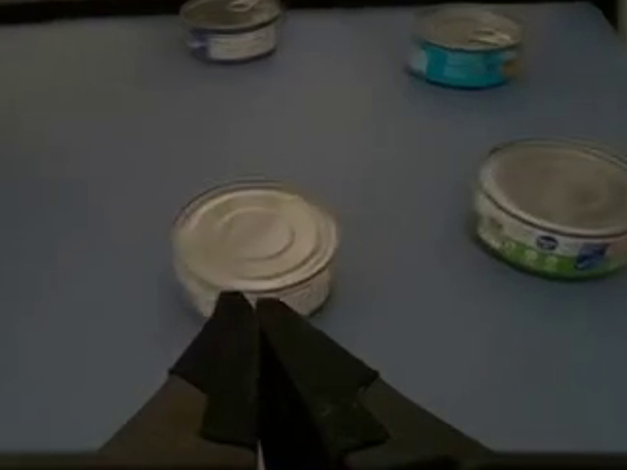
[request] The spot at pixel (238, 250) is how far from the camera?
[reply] 12.0 in
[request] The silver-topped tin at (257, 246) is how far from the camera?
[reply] 12.1 in
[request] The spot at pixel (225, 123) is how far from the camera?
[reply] 17.8 in
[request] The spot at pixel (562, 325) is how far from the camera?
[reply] 12.6 in
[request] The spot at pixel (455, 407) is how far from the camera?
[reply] 11.1 in
